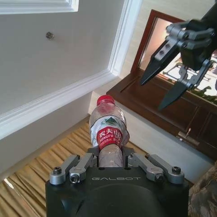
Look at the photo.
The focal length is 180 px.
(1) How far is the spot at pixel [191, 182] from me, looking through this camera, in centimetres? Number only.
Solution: 221.1
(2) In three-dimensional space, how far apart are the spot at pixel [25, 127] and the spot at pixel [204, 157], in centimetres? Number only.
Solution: 193.5
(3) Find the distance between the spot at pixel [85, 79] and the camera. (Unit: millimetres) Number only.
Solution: 2677
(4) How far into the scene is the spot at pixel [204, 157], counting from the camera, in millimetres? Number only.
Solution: 1969
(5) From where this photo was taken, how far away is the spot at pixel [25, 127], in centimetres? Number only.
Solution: 178.7
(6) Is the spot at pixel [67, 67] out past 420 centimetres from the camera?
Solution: No
